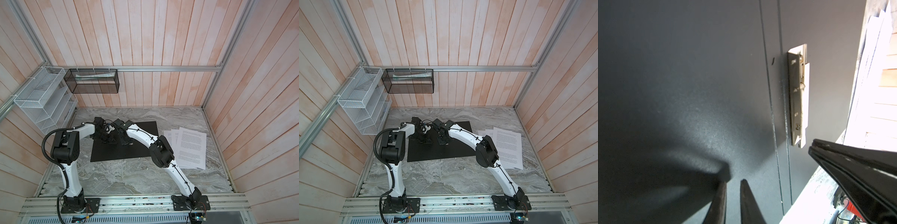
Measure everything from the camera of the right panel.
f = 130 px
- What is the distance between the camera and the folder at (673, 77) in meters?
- 0.057 m
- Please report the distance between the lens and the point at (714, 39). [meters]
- 0.068 m
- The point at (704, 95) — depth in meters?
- 0.070 m
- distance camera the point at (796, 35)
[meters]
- 0.119 m
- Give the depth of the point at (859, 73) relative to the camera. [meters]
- 0.307 m
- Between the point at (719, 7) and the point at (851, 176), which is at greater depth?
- the point at (851, 176)
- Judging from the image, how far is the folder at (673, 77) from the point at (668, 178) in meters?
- 0.051 m
